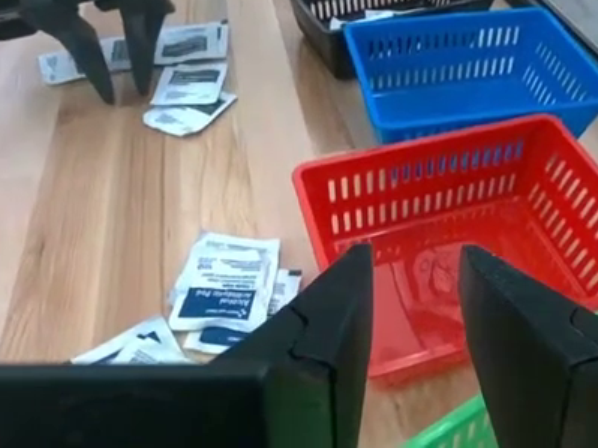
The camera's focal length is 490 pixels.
Q1. Comparing the red basket at 498,186 with the white packet at 212,340, which one lies farther from the fingertips of the gripper?
A1. The red basket.

Q2. Going by the image alone, is the red basket at 498,186 on the right or the left of the wipe packet at 225,282?
A2. Right.

Q3. Which way, up or down in the image, would the wipe packet at 225,282 have to slide to end up at the red basket at 498,186?
A3. Up.

